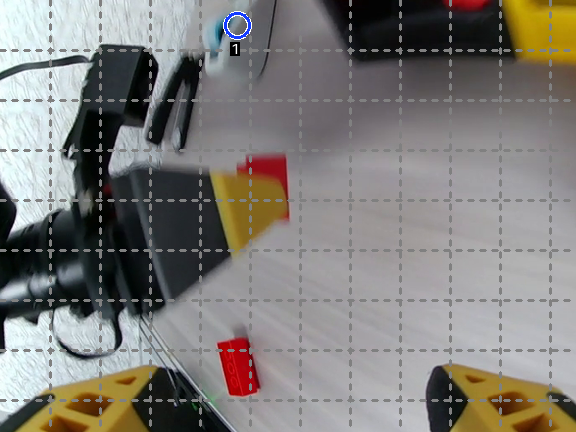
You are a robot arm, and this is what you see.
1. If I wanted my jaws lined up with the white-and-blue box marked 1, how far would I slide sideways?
Left by 74 mm
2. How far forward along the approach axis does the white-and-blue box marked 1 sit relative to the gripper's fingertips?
322 mm
